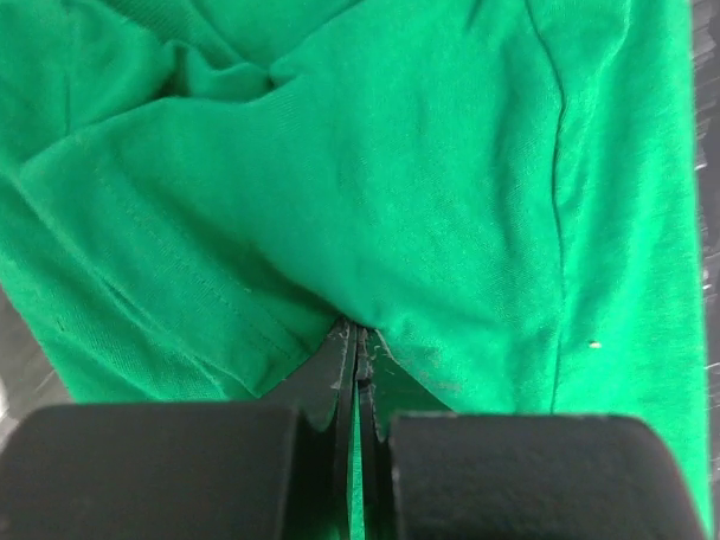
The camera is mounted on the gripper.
Where in the image do you see a green cloth, and how far from the camera (in cm)?

<457, 158>, 14.4cm

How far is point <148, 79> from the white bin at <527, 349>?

not in the image

